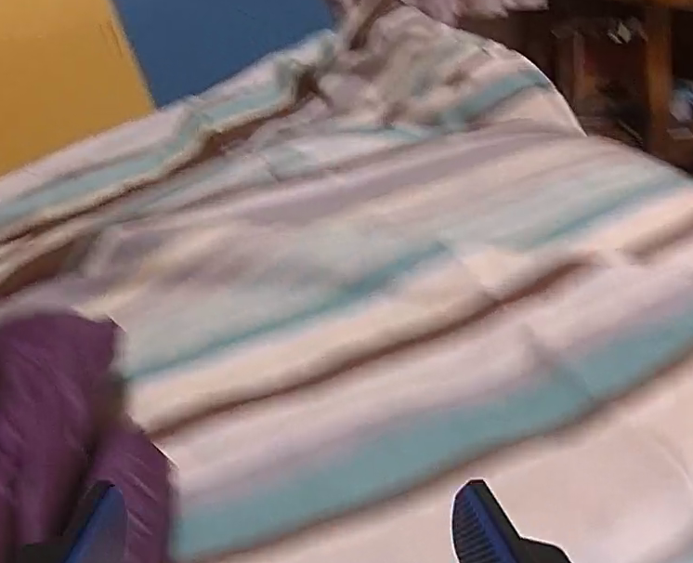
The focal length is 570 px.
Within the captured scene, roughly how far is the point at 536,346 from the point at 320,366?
0.362 feet

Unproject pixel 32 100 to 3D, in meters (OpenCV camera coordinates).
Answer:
(-0.511, -0.318, 0.817)

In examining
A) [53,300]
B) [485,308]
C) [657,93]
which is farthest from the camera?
[657,93]

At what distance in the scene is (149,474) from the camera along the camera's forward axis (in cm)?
21.9

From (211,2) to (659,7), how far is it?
975 mm

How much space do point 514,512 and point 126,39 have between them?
3.090ft

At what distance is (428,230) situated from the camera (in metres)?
0.361

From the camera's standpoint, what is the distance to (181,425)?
273 millimetres

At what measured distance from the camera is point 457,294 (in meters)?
0.312

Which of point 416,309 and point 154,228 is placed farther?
point 154,228

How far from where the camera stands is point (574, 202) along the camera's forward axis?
371 millimetres

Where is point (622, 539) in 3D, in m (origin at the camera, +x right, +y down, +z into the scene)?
(0.104, 0.090, 0.176)

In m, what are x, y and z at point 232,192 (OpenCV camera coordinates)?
(-0.087, -0.070, 0.434)

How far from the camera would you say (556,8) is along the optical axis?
134.1 cm

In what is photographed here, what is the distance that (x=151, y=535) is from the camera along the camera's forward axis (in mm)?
198

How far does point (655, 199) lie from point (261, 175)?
39.4cm

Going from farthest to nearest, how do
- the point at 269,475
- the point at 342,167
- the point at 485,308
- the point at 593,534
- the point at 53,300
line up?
the point at 342,167
the point at 53,300
the point at 485,308
the point at 269,475
the point at 593,534

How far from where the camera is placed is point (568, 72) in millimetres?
1339

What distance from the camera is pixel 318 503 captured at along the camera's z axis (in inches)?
8.73

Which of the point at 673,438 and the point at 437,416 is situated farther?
the point at 437,416

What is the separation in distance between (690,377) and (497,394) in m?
0.096

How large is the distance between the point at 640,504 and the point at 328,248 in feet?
0.764
